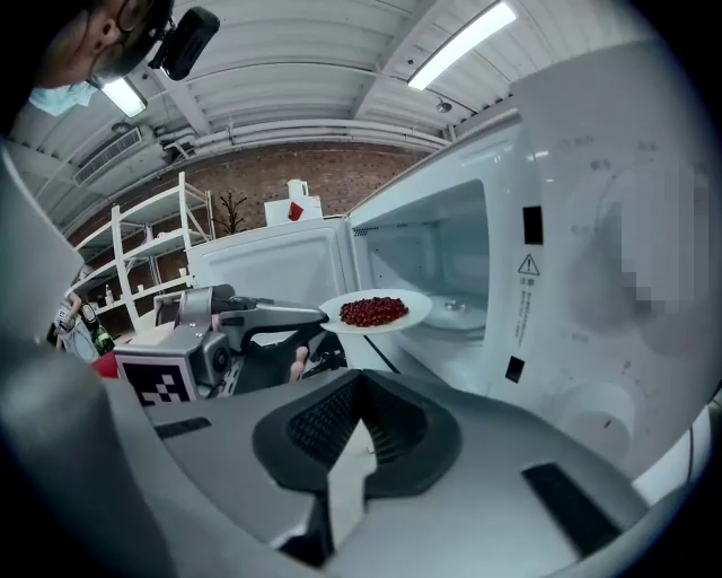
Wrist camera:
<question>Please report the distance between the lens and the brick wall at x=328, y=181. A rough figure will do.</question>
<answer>approximately 1.76 metres</answer>
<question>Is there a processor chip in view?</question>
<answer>nope</answer>
